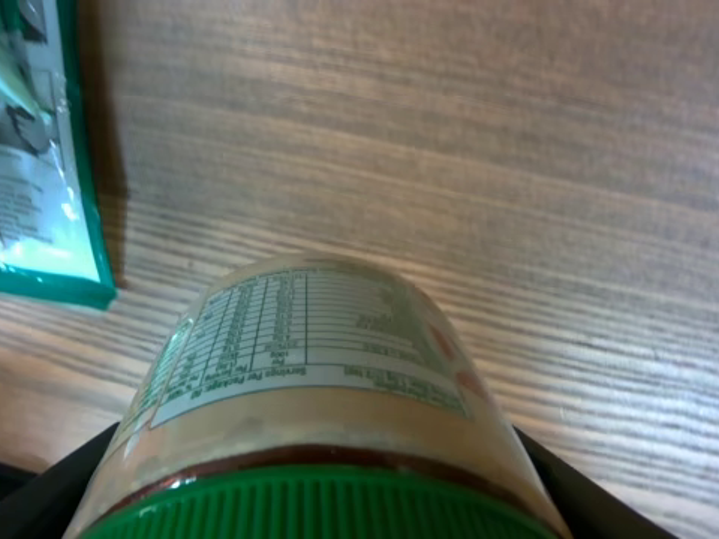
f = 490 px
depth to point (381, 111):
178 millimeters.
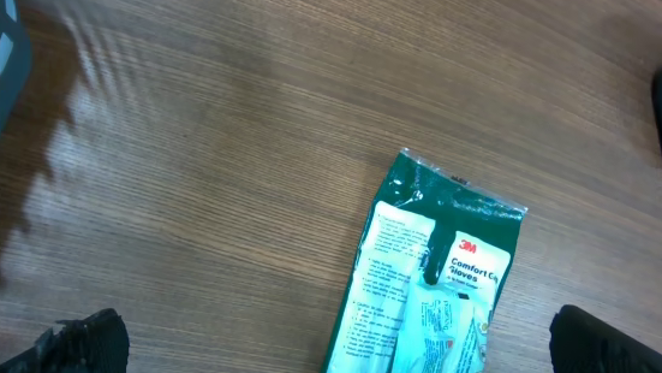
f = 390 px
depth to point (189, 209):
280 millimeters.
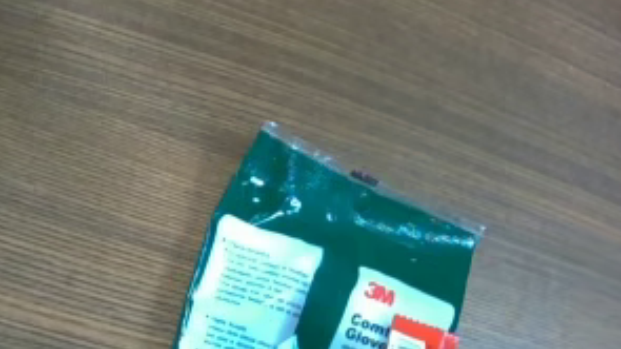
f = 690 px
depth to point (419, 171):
363 millimeters.
